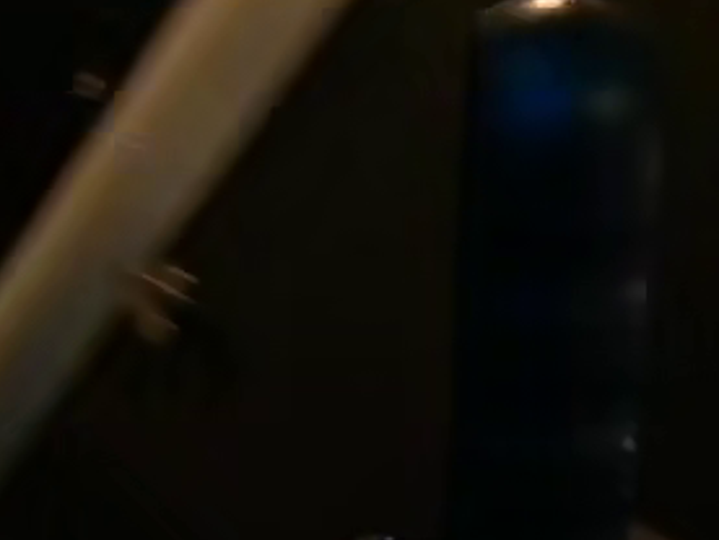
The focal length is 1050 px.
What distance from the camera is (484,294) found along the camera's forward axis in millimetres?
77

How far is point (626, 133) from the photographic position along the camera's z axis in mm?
75

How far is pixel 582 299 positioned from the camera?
0.244ft

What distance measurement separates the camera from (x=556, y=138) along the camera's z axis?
0.241 ft

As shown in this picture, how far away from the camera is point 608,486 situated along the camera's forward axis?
0.252 feet

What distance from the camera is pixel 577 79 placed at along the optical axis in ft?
0.242

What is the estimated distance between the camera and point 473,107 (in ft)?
0.255
